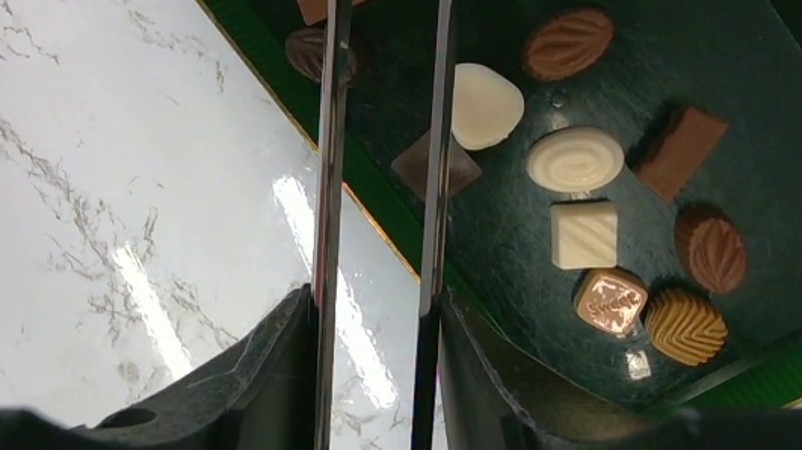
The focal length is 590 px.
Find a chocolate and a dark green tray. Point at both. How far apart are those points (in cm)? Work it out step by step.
Chocolate: at (683, 145), depth ≈ 22.0 cm
Dark green tray: at (731, 27), depth ≈ 22.5 cm
Gap in the image plane ≈ 5.1 cm
Depth gap = 22.5 − 22.0 = 0.5 cm
Straight-line distance = √(gap in the image plane² + depth gap²) = √(5.1² + 0.5²) = 5.1 cm
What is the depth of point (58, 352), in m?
0.33
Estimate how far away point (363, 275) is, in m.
0.28
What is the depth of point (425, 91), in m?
0.25
